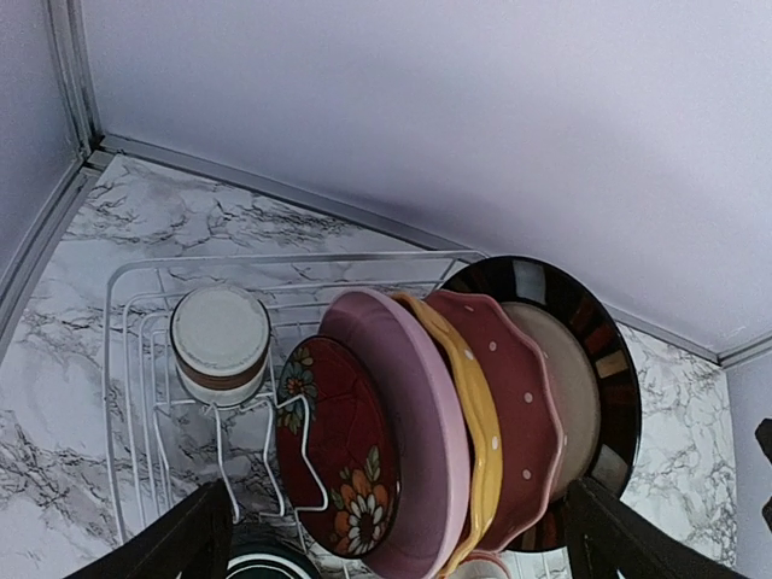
Figure out whether the yellow plate near (475, 398) lies left or right of the hand.
Answer: For the yellow plate near (475, 398), it's right.
What's the forward offset of the dotted dark red plate near (352, 446) from the fingertips along the tool axis?
Answer: Around 5.1 inches forward.
How much more must the gripper move forward for its fingers to be level with the yellow plate near (475, 398)?
Answer: 3.7 inches or so.
Fingertips to the dish rack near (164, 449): how far?
Answer: roughly 11.2 inches
Give the along-axis distance from the fingertip plane to the pink plate near (510, 358).
Answer: 5.6 inches more.
Quick one: lateral offset from the jaws to the pink plate near (510, 358)?
Answer: Maybe 2.7 inches right.
The dotted dark red plate near (352, 446) is on the left or the right of the end effector?
Answer: My answer: left.
